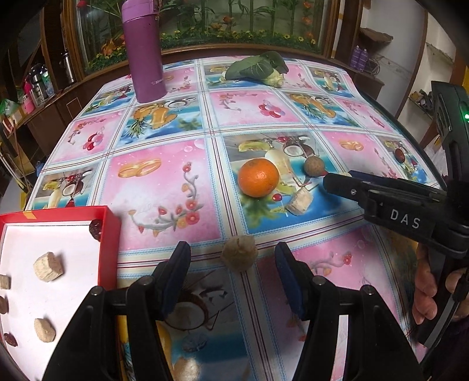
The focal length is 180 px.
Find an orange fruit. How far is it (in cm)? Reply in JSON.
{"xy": [258, 176], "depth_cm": 14.3}
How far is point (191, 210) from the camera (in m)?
0.155
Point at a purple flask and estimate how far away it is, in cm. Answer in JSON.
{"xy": [149, 53], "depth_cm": 21.0}
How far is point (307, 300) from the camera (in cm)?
6.6
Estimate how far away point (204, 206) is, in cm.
15.8
